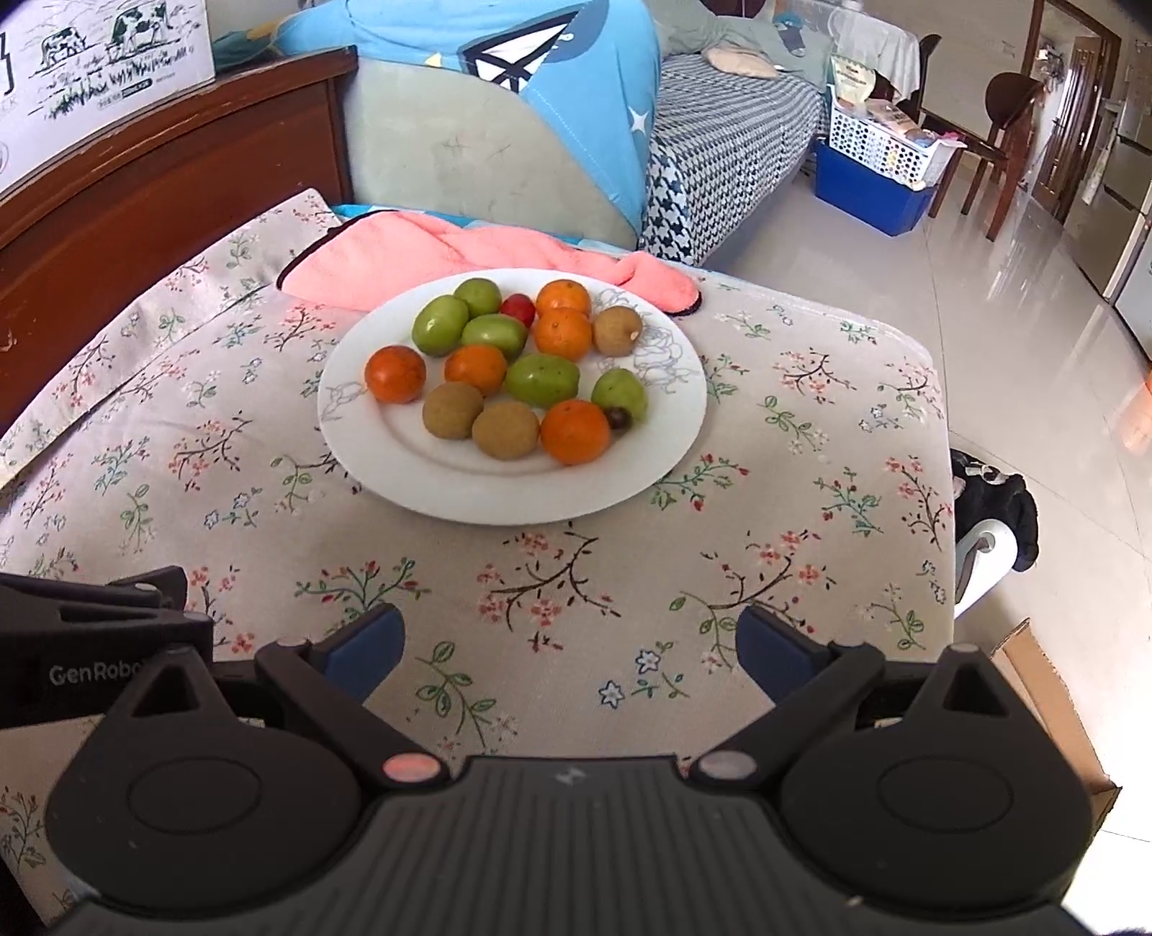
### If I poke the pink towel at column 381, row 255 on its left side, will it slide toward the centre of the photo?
yes

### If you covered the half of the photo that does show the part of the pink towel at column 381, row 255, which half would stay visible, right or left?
right

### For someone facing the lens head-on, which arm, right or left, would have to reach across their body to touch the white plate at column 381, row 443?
left

